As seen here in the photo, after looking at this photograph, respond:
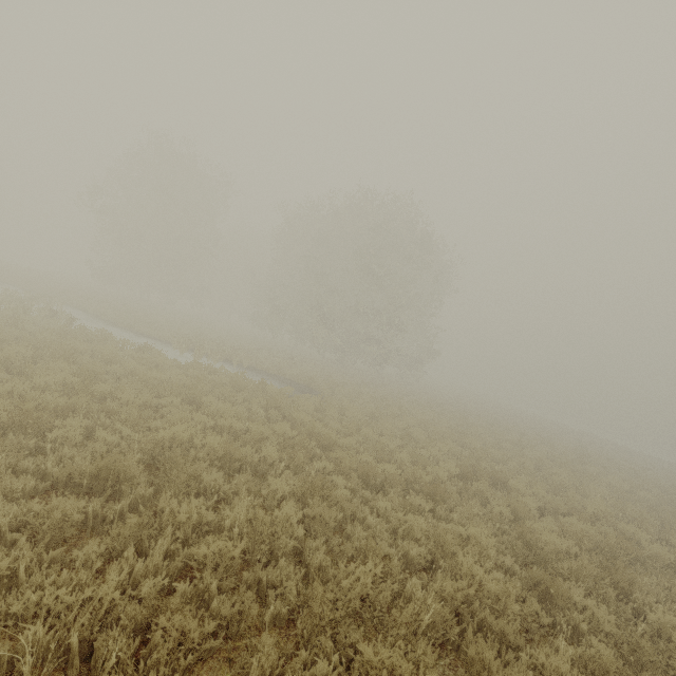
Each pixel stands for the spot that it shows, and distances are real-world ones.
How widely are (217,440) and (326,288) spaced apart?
23.5 meters

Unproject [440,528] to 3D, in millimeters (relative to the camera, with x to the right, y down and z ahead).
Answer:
(1859, 3442, 6102)

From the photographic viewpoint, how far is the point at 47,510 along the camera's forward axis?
4.07m

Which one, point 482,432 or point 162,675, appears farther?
point 482,432

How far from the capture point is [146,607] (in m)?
3.08

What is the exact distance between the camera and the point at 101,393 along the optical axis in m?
8.05

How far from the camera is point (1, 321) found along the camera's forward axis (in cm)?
1197

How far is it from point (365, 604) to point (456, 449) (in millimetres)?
9784

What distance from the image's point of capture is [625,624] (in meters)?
5.47

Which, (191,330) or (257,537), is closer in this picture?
(257,537)

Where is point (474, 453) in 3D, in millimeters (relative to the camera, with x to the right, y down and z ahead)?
(5163, 4366, 12758)

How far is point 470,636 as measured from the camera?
3.63 meters

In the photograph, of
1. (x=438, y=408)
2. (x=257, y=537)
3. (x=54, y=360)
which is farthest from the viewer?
(x=438, y=408)

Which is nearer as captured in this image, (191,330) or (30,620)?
(30,620)

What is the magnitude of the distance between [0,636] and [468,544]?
6264 millimetres

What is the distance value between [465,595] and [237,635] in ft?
9.71

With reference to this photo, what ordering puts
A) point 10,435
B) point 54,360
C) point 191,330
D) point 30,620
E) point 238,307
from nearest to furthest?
point 30,620, point 10,435, point 54,360, point 191,330, point 238,307

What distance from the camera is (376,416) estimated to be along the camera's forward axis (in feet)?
48.9

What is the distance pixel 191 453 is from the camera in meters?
6.43

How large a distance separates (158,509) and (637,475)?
86.7 feet
